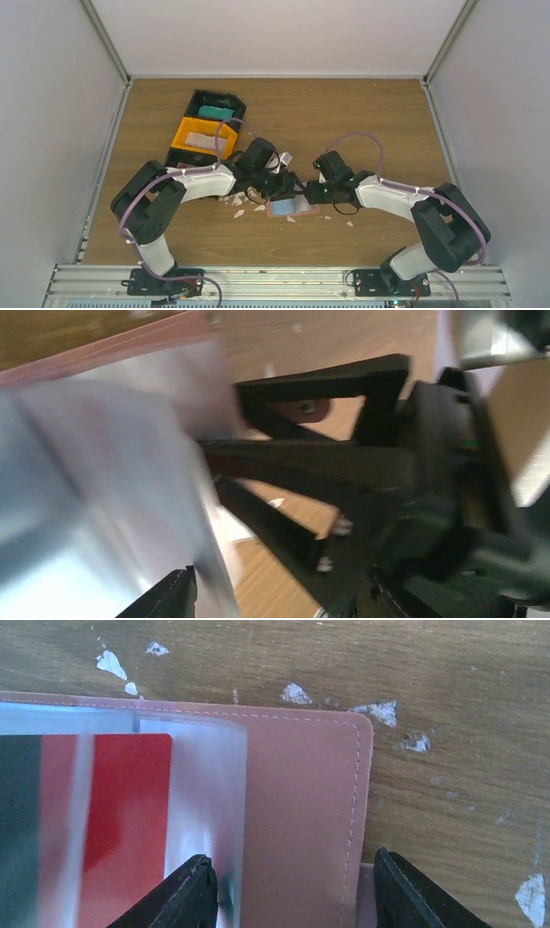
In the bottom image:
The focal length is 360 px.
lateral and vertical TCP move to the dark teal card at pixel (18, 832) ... 55mm left, then 26mm up
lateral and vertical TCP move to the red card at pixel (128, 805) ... 45mm left, then 17mm up
